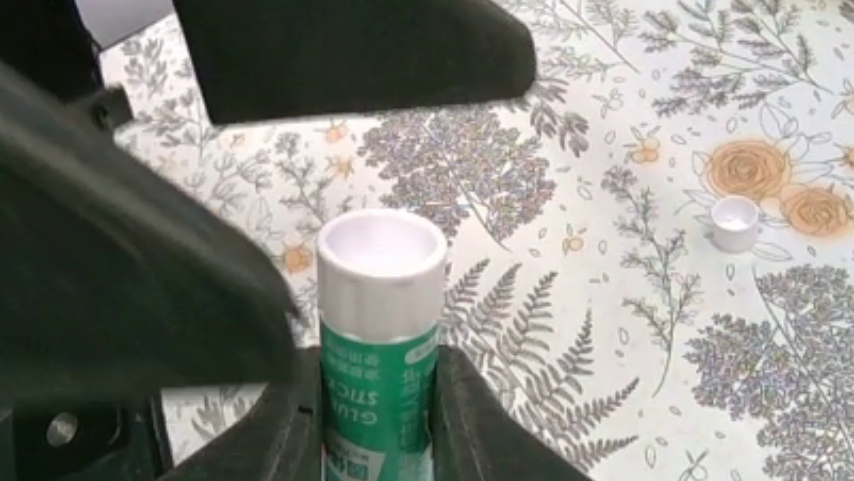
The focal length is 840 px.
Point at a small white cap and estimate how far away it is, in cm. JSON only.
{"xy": [735, 224], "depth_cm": 39.4}
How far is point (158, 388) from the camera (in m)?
0.083
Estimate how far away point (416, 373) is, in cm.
13.1
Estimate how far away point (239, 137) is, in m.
0.566
